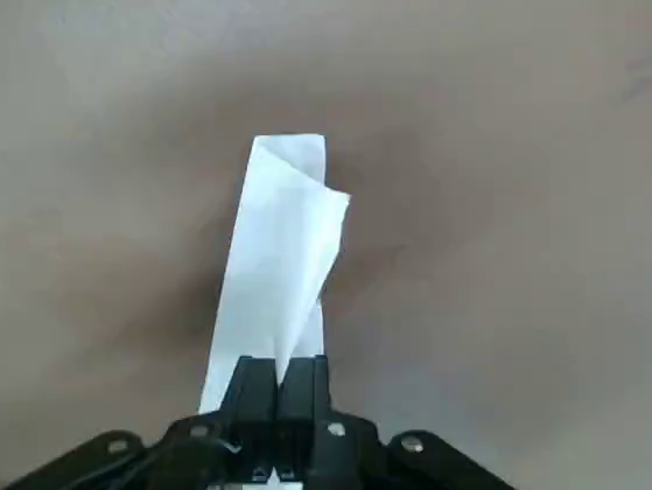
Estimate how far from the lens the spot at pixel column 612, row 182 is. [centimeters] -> 21.3 centimeters
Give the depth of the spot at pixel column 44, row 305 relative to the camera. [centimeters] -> 19.3 centimeters
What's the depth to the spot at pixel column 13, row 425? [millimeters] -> 213 millimeters
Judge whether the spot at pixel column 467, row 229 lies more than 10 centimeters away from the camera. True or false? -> true
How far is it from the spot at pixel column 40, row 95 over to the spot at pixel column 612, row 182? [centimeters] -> 24.7 centimeters
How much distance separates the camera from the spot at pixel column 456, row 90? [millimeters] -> 185 millimeters
